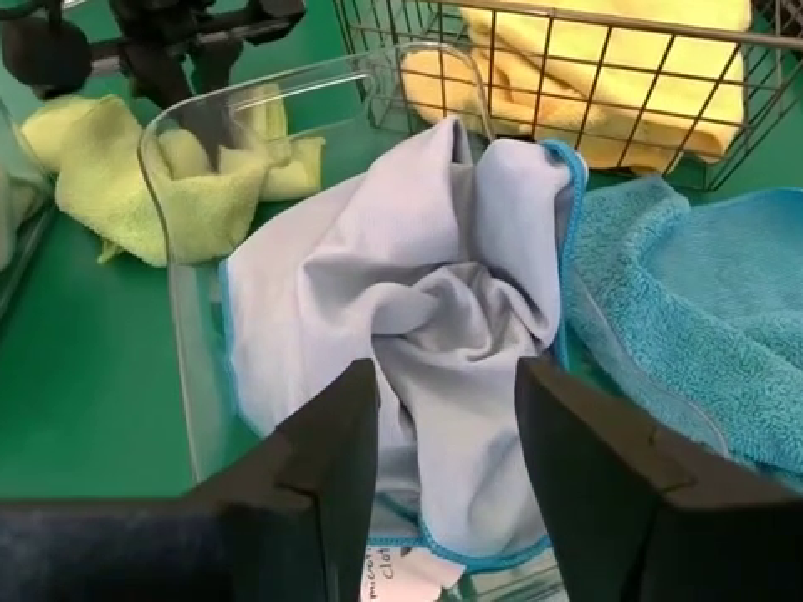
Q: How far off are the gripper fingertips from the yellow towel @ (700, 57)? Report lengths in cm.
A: Around 32.1 cm to the yellow towel @ (700, 57).
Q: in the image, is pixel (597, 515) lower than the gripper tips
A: Yes.
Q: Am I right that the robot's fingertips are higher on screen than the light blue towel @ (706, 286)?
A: No.
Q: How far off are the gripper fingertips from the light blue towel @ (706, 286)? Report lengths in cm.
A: Around 26.3 cm to the light blue towel @ (706, 286).
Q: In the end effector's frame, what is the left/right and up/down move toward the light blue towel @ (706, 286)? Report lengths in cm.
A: The sideways and vertical offset from the gripper's axis to the light blue towel @ (706, 286) is 16.8 cm right and 4.5 cm down.
